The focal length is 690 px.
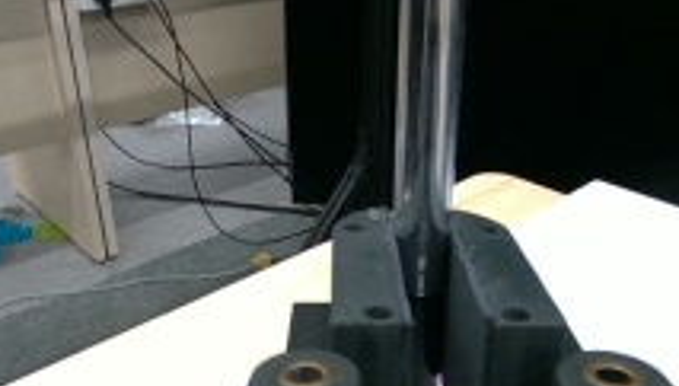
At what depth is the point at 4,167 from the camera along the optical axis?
2.07 meters

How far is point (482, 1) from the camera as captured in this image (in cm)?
123.1

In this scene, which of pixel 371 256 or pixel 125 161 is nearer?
pixel 371 256

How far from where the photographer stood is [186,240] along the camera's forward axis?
169.5cm

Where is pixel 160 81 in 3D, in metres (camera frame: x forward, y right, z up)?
(1.560, -0.394, 0.246)

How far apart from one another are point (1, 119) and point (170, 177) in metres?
0.66

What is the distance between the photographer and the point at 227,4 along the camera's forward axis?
1602mm

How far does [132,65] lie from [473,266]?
1.51 m

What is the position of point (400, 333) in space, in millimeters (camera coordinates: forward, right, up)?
(78, 7, -16)

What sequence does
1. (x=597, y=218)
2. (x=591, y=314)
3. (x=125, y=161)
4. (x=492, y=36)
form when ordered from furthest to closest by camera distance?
(x=125, y=161) > (x=492, y=36) > (x=597, y=218) > (x=591, y=314)

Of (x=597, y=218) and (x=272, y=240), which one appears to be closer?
(x=597, y=218)

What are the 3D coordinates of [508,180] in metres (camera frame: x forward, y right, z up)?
(0.587, 0.144, 0.011)

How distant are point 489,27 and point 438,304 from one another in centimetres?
120.5

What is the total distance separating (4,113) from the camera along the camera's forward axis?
137.3 centimetres

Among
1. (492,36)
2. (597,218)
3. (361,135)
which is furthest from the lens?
(361,135)

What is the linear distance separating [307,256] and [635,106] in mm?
820

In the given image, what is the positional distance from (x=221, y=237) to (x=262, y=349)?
1.34 m

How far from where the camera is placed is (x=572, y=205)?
0.50 metres

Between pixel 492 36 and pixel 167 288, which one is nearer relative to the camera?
pixel 492 36

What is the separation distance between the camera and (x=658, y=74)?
1057 mm

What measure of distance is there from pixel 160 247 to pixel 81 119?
369 mm

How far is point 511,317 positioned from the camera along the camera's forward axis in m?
0.08

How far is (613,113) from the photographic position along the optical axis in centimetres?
112.6
